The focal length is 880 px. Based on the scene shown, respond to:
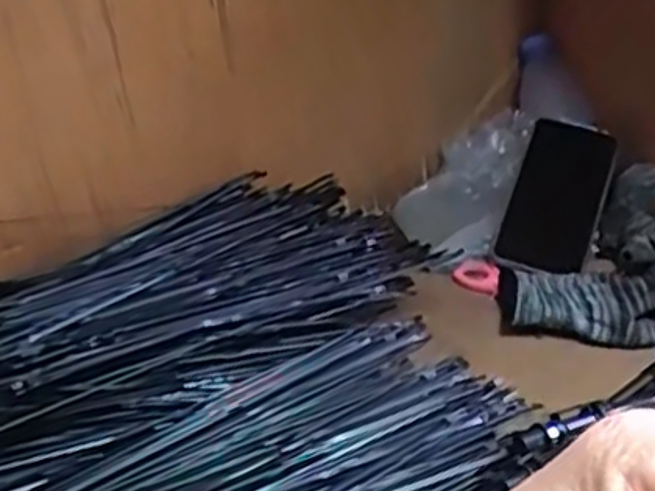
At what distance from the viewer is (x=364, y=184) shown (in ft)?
2.802

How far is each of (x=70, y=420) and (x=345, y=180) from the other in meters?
0.395

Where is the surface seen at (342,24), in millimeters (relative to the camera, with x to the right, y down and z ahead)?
(12, -182, 728)

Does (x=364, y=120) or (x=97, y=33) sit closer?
(x=97, y=33)

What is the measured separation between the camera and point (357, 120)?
0.802 metres

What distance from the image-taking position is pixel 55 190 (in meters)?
0.686

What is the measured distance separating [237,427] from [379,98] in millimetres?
379

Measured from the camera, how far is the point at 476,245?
30.07 inches

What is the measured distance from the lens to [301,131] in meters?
0.770

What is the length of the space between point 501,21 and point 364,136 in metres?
0.172

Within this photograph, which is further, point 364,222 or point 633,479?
point 364,222

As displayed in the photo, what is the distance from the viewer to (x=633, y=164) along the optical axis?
2.605ft

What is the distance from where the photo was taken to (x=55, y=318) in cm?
55.6

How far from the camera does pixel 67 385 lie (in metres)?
0.531

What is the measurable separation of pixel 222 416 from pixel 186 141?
268 millimetres

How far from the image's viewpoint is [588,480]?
13.7cm

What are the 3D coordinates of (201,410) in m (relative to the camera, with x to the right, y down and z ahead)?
(-0.077, 0.102, 0.539)

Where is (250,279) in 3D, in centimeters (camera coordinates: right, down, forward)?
(-5.4, 2.4, 61.3)

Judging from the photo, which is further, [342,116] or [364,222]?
[342,116]

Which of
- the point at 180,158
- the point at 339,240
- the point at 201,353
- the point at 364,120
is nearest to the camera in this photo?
the point at 201,353

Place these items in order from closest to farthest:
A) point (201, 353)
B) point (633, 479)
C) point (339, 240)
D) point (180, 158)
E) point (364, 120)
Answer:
1. point (633, 479)
2. point (201, 353)
3. point (339, 240)
4. point (180, 158)
5. point (364, 120)

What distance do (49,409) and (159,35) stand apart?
0.959ft

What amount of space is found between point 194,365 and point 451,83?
1.375 ft
